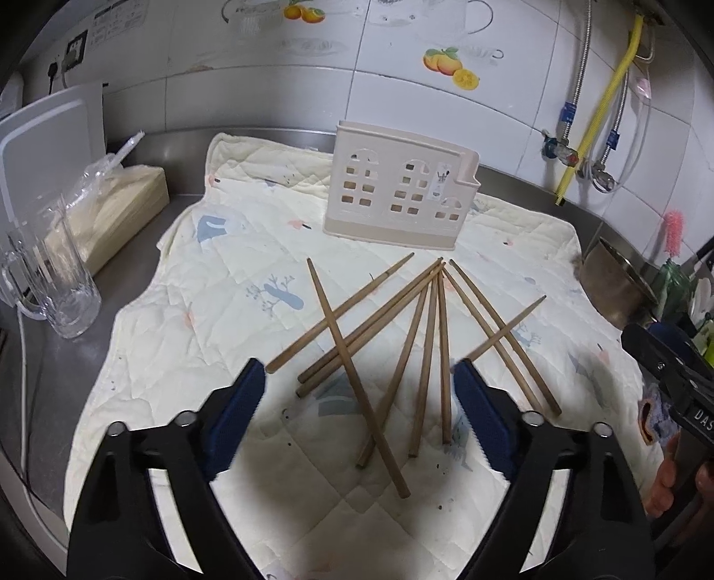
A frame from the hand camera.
### Of the surface at 325,389 and the surface at 298,302, which has the smaller depth? Tell me briefly.
Pretty sure it's the surface at 325,389.

### Camera distance of the surface at 289,219? Tell me briefly.
Its depth is about 364 millimeters.

### distance from camera to the surface at 358,337? Tell me briefly.
Maybe 240 millimeters.

### I need the depth offset of the surface at 352,73 relative to the surface at 528,426, please. Tell me briefly.
It's 261 millimeters deeper.

### How far away from the viewer does the surface at 129,232 sit? Tell me briefly.
It's about 284 millimeters away.

### what is distance between the surface at 358,337 and the surface at 528,426
Tell me briefly.
Approximately 184 millimeters.

### I need the actual distance from the surface at 129,232 to the surface at 289,219, not the on-screen one. Tell me briefly.
Just about 246 millimeters.

